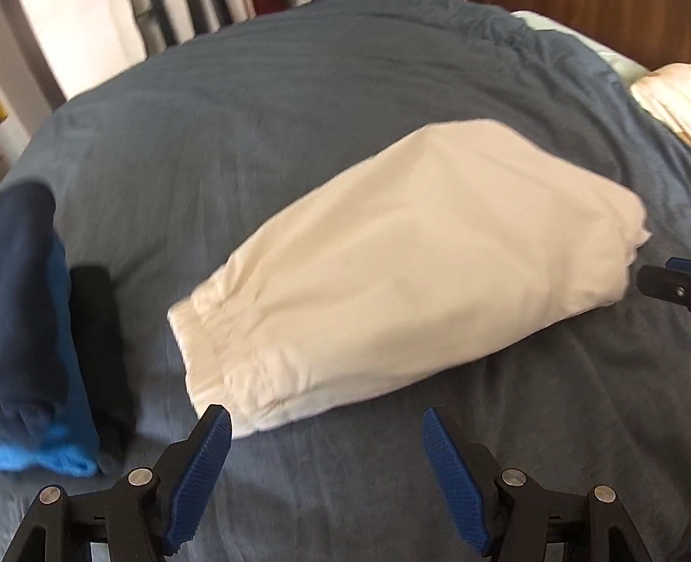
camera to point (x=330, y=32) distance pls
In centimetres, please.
66.0 centimetres
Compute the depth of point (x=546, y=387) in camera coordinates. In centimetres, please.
17.2 centimetres
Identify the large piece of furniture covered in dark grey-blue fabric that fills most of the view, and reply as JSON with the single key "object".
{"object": "bed"}
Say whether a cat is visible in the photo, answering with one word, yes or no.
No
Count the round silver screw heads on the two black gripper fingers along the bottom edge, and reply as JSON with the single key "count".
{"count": 4}
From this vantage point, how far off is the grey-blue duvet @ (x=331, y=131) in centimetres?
35.2 centimetres
